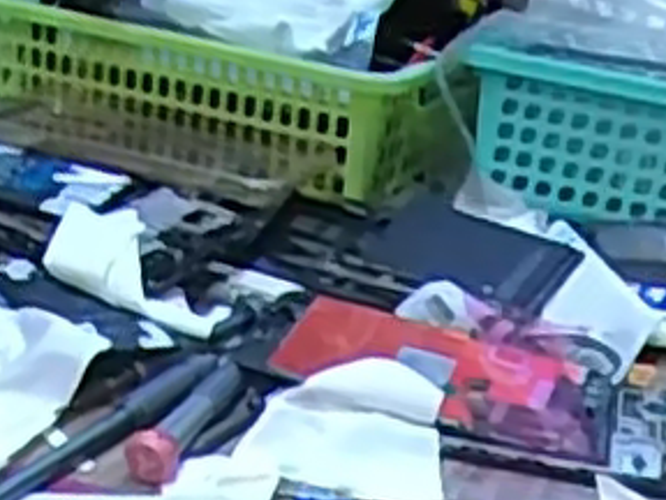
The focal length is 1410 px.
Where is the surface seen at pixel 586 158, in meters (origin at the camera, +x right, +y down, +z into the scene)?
(0.113, -0.041, 0.641)

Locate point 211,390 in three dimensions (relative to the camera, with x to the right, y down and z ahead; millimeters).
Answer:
(-44, 50, 507)

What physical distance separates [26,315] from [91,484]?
0.287ft

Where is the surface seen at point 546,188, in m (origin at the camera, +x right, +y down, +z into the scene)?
(0.097, -0.028, 0.650)

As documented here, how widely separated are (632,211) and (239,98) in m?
0.191

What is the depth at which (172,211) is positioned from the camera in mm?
592

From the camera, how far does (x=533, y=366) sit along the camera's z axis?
0.544 meters

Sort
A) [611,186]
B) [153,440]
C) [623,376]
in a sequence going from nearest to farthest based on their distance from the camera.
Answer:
1. [153,440]
2. [623,376]
3. [611,186]

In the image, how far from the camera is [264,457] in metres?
0.479

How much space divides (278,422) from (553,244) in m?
0.159

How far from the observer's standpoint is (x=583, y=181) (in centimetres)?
64.3

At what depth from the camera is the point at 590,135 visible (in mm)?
636

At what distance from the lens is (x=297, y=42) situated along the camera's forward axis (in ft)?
2.261

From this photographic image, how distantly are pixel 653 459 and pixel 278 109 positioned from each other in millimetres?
260

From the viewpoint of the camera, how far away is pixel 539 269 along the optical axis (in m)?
0.583

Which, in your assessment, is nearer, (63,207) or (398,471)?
(398,471)

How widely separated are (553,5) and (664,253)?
4.90 inches

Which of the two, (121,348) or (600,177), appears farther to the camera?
(600,177)

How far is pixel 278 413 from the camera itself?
50.4 centimetres

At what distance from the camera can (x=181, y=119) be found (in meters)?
0.701

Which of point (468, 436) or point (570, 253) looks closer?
point (468, 436)

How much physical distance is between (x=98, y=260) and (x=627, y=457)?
211 millimetres

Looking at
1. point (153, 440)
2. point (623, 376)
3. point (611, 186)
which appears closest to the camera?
point (153, 440)
